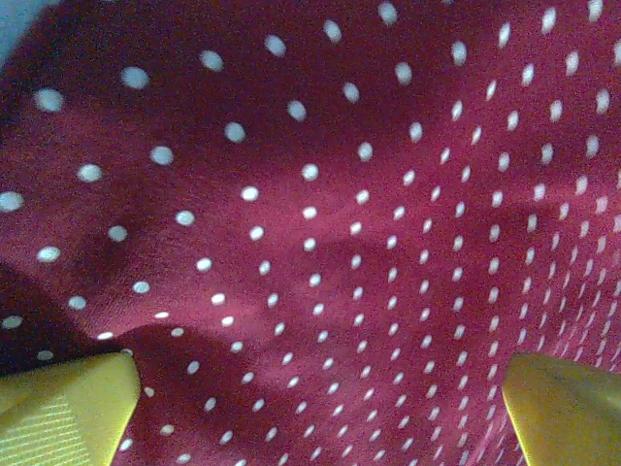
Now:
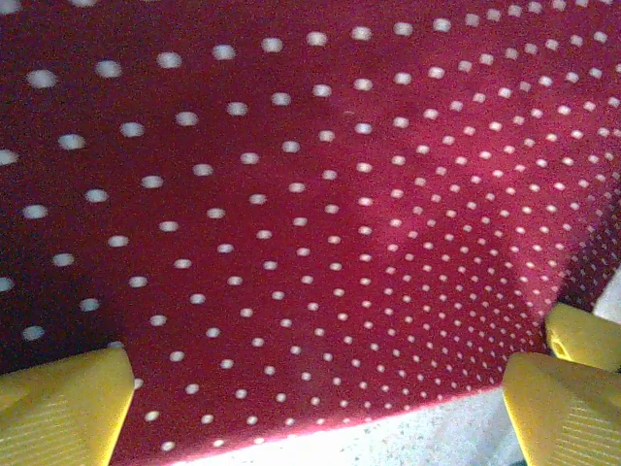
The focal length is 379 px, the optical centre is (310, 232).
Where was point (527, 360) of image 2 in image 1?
on the gripper
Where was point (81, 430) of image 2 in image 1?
on the gripper
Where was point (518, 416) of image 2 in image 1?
on the gripper
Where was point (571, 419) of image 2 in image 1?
on the gripper
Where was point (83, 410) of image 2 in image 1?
on the gripper
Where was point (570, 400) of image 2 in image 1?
on the gripper
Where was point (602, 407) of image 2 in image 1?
on the gripper
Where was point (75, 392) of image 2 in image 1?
on the gripper
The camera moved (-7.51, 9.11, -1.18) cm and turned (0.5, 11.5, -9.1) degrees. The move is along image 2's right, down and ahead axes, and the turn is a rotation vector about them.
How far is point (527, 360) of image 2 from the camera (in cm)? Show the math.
In image 1: it moves with the camera, so can't triangulate
Estimated depth: about 8.3 cm
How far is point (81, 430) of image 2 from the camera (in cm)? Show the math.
In image 1: it moves with the camera, so can't triangulate
Estimated depth: about 7.5 cm
